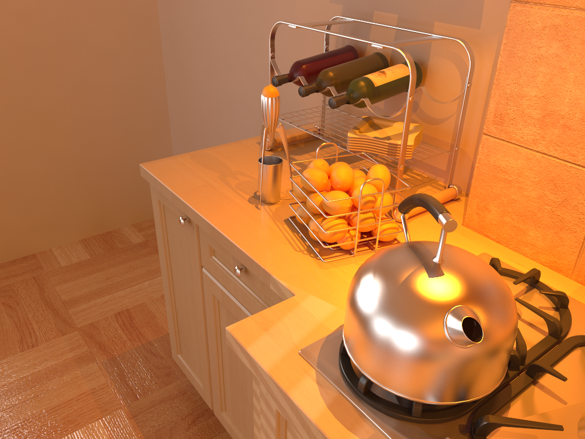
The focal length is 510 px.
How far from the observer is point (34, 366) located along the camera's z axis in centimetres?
193

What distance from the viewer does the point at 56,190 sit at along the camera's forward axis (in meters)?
2.53

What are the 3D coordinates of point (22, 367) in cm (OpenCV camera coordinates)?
(-102, 56, 192)

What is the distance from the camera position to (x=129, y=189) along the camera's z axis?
9.10ft

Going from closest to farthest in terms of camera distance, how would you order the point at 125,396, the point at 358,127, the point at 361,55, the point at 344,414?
the point at 344,414 → the point at 358,127 → the point at 361,55 → the point at 125,396

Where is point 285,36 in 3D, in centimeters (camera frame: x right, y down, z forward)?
(-2, -63, 173)

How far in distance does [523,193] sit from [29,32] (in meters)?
2.11

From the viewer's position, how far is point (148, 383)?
1.87m

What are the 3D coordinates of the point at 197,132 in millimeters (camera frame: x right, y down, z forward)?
(-471, -432, 2510)

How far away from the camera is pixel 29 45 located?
2202 millimetres

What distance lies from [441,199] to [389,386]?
656mm

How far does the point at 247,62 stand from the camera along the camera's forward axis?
77.6 inches

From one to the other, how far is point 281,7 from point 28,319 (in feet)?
5.37

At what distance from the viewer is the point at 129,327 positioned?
2126 mm

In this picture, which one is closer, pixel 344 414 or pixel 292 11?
pixel 344 414

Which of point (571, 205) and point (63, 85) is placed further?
point (63, 85)

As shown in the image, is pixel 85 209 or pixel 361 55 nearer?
pixel 361 55

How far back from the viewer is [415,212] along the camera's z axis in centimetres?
118

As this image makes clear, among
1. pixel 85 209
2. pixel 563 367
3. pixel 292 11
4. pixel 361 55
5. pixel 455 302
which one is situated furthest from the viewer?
pixel 85 209

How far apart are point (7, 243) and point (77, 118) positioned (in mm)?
708

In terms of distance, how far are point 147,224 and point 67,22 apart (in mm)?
1112

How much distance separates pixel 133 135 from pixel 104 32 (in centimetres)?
52

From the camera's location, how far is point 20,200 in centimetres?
245
